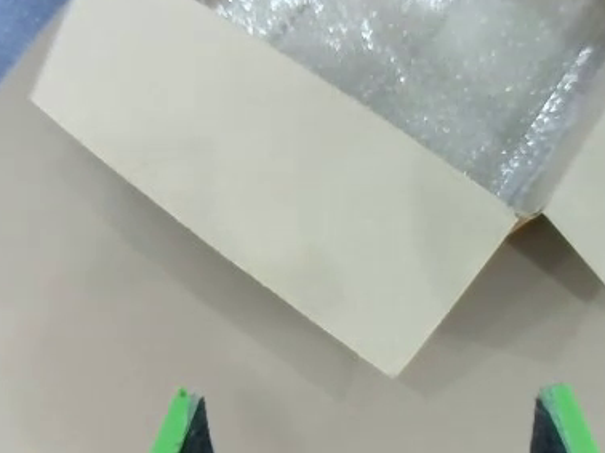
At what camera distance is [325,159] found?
338mm

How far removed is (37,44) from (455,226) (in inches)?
15.51

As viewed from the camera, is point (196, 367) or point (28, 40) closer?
point (196, 367)

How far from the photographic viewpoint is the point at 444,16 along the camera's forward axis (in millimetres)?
434

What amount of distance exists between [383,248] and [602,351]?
199 millimetres

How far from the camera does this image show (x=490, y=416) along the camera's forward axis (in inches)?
15.07

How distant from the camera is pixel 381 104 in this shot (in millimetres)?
420

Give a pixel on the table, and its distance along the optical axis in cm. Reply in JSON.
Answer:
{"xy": [28, 380], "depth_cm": 40.9}

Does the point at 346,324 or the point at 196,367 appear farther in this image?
the point at 196,367

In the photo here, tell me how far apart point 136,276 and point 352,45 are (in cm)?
23.9

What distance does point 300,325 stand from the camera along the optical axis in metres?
0.405

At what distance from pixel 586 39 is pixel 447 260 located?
9.93 inches

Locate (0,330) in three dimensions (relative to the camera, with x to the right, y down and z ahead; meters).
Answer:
(-0.243, 0.081, 0.419)

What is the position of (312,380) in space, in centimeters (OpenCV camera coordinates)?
(0.7, 10.7, 39.7)

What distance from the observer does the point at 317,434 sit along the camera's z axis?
15.31 inches

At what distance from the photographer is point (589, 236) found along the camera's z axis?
309mm

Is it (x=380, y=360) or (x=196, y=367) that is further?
(x=196, y=367)

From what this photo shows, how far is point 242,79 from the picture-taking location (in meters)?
0.346
